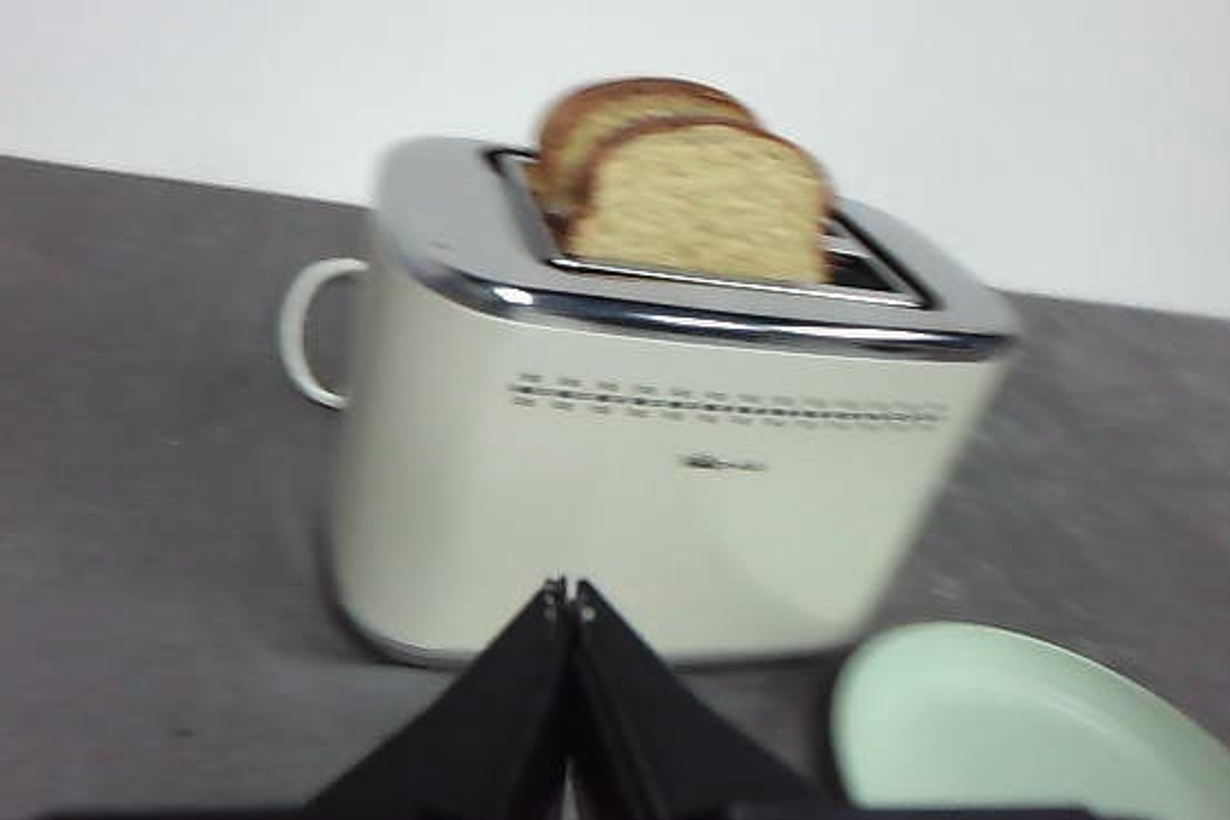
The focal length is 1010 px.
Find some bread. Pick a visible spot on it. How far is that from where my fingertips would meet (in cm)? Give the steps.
Where the fingertips would meet: pixel (566, 613), depth ~ 13.3 cm
Bread: pixel (716, 196), depth ~ 36.8 cm
Ahead = object depth - fingertip depth = 36.8 - 13.3 = 23.5 cm
Right of the fingertips ~ 5.4 cm
Down from the fingertips ~ -10.5 cm
Total distance = sqrt(ahead**2 + right**2 + down**2) = sqrt(23.5**2 + 5.4**2 + (-10.5)**2) = 26.3 cm
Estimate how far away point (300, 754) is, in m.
0.368
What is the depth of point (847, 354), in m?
0.354
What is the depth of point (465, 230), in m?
0.342
